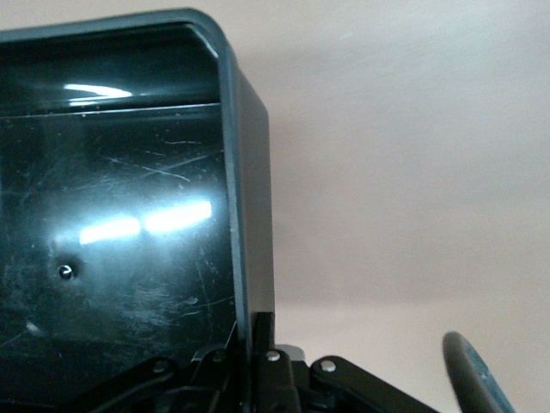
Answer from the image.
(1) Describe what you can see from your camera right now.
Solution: A dark, shiny plastic container with rounded corners fills the left side, with scratches and bright light reflections on its inside surface. Black mechanical parts with screws are at the bottom, and a dark, rounded object pokes up at the lower right. The background is a plain, pale beige surface.
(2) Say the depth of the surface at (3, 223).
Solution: 23.8 centimetres
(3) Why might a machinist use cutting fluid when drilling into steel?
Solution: Cutting fluid cools and lubricates the drill bit, so it cuts more smoothly and lasts longer.
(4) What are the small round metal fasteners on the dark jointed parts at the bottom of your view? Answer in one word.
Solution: Screws
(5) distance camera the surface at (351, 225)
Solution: 34.0 centimetres
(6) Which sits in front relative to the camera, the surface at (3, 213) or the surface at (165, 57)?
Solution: the surface at (165, 57)
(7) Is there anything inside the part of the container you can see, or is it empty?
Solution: The part of the container I can see looks empty.
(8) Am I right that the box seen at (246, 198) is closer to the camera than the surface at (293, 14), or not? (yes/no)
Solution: yes
